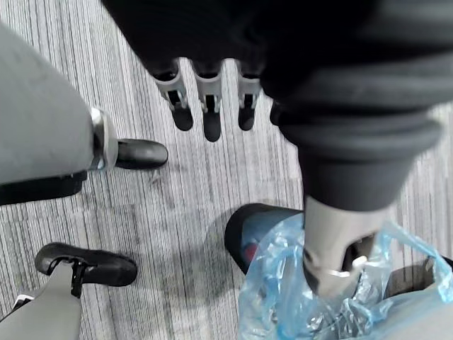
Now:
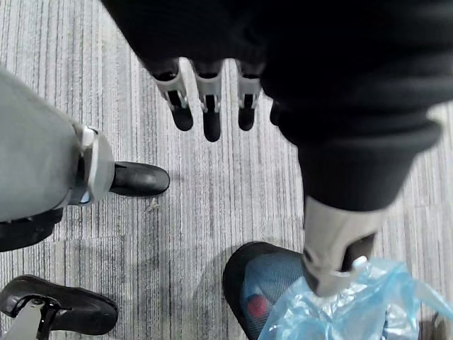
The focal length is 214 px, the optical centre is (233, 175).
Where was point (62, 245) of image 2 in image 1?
[81, 215]
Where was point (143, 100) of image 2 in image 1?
[134, 78]
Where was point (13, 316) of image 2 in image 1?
[49, 274]
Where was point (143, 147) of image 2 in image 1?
[140, 124]
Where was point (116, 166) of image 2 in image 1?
[119, 142]
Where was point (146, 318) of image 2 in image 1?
[162, 271]
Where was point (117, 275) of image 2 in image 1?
[132, 237]
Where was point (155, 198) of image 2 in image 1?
[156, 170]
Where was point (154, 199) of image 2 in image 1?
[156, 171]
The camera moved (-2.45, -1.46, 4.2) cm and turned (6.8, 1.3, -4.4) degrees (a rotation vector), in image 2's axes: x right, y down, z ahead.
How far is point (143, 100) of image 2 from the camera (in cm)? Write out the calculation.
Same point in image 1: (134, 78)
Lens distortion: small
Without the rotation = (134, 78) rotated by (-6.8, -1.3, 4.4) degrees = (139, 99)
Shift in x = 139 − 143 = -4 px, too small to triangulate
Depth by eye ≈ 44.7 cm
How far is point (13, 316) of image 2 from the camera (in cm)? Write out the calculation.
Same point in image 1: (49, 274)
Lens distortion: too large to triangulate
Depth by eye ≈ 32.6 cm
